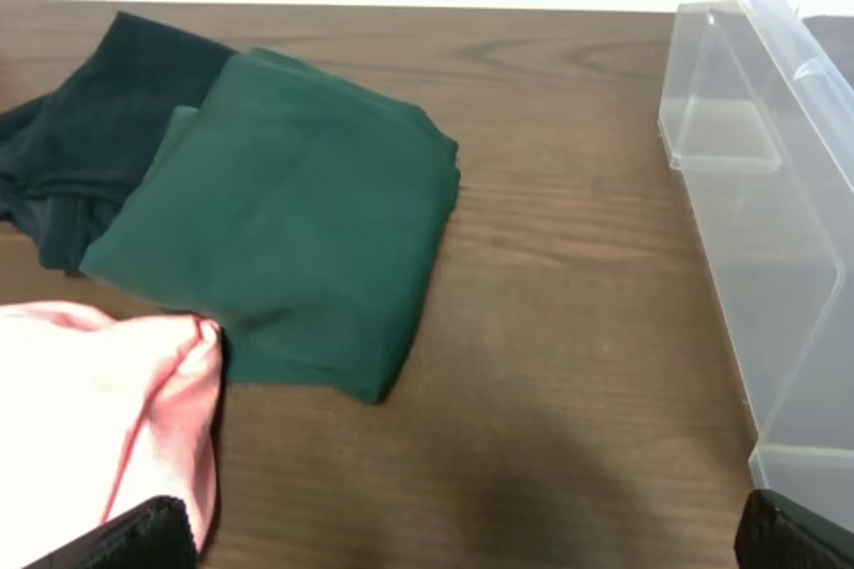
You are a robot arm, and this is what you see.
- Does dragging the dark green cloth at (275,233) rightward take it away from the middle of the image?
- no
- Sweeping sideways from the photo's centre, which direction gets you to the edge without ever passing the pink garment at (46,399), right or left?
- right
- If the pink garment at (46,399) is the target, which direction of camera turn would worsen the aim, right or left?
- right
